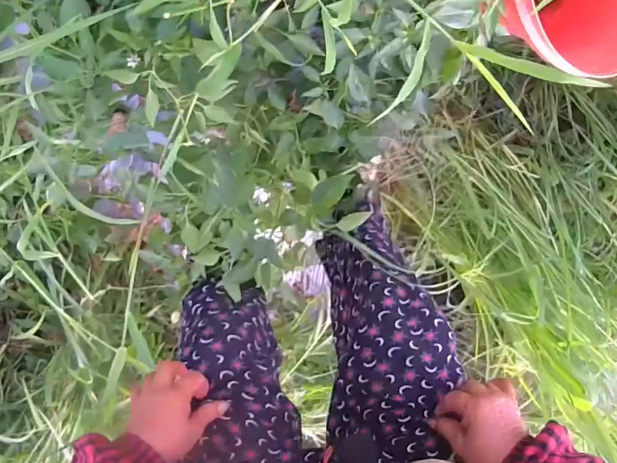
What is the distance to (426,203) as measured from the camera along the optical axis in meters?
0.769

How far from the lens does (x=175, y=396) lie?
16.05 inches

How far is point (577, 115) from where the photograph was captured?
810mm

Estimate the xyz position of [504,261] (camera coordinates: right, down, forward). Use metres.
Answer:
(0.360, 0.063, 0.741)

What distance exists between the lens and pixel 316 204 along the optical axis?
1.706 ft

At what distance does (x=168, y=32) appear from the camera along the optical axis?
49.6cm

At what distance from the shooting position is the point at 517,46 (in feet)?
2.651

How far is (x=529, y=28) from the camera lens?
50.5cm

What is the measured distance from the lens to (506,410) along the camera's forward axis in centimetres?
38.7

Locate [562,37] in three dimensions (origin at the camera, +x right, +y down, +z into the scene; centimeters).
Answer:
(54.7, -37.6, 73.1)

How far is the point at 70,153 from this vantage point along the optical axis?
58.0 centimetres
